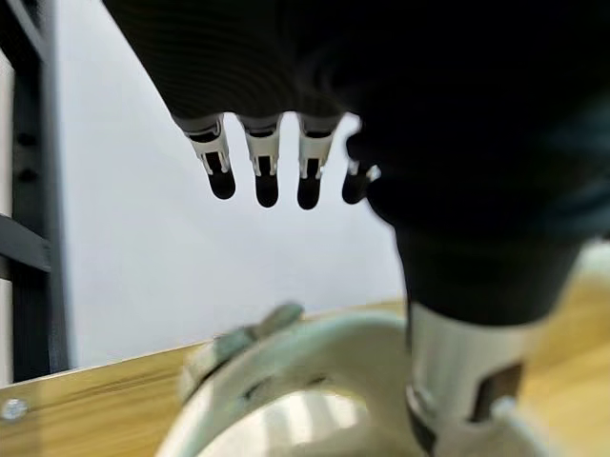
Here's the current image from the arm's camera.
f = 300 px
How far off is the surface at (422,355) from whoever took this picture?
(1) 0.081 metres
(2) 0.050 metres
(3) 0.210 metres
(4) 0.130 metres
(1) 0.081 metres
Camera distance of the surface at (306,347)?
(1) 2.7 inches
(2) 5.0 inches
(2) 5.0 inches
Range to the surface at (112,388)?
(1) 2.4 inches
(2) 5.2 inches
(2) 5.2 inches
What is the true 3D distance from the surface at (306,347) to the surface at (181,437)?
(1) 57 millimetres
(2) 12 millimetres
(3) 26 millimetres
(1) 57 millimetres
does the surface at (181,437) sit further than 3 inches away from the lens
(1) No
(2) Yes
(2) Yes
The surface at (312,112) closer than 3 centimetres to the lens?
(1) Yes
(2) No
(2) No
